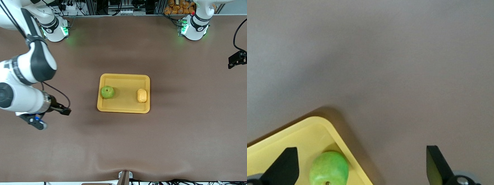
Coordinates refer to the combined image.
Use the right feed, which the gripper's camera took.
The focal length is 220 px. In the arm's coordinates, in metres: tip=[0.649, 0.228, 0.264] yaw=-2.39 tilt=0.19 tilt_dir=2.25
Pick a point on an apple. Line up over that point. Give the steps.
Apple: at (329, 172)
Where the gripper would land: (371, 60)
Error right in the picture ≈ -0.084 m
Error up in the picture ≈ -0.202 m
Picture right, in the arm's axes = (cos(yaw), sin(yaw)) = (cos(-2.39), sin(-2.39)) = (-0.731, -0.683)
Picture up, in the arm's axes = (-sin(yaw), cos(yaw)) = (0.683, -0.731)
Move = error right × picture right + error up × picture up = -0.084 × (-0.731, -0.683) + (-0.202) × (0.683, -0.731) = (-0.077, 0.205) m
New position = tip + move = (0.649, 0.228) + (-0.077, 0.205) = (0.572, 0.433) m
Distance to move = √((-0.077)² + 0.205²) = 0.219 m
Lined up to begin with (within 0.02 m)? 0.219 ≥ 0.02, so no
